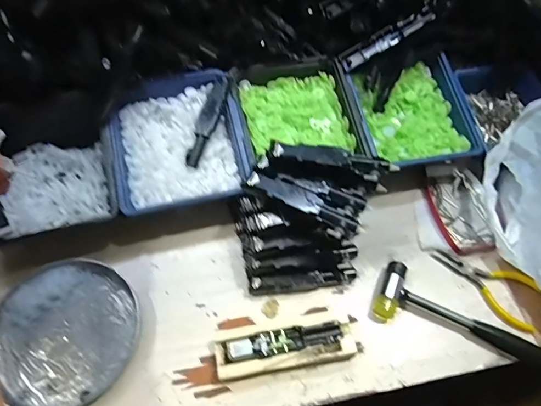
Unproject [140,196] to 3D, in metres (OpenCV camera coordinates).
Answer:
(-0.145, -0.007, 0.438)

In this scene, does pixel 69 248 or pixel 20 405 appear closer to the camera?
pixel 20 405

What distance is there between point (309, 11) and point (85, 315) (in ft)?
1.481

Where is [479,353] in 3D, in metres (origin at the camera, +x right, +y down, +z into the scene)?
(0.224, 0.161, 0.421)

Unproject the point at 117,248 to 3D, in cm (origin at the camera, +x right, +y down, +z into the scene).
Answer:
(-17.9, 5.3, 46.1)

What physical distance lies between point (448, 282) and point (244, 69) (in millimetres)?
359

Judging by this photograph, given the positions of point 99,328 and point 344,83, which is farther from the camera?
point 344,83

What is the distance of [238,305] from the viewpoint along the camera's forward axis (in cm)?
43.3

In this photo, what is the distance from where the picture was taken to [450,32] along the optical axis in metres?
0.529

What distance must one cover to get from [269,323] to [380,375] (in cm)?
12.5

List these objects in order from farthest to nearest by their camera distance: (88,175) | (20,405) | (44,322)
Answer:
(88,175), (44,322), (20,405)

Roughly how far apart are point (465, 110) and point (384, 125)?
0.104 m

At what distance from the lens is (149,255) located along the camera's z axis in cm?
45.4

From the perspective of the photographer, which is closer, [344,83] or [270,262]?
[270,262]

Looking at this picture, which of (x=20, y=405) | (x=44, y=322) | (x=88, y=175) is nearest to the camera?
(x=20, y=405)

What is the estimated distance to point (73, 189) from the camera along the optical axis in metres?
0.466

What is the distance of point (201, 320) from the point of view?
421 millimetres

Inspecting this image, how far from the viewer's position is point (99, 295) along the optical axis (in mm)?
427

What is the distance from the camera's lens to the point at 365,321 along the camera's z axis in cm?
43.1

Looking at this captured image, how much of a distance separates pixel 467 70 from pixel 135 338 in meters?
0.528

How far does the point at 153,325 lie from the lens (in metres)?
0.415

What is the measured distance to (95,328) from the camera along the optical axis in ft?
1.352

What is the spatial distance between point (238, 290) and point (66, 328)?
183 millimetres
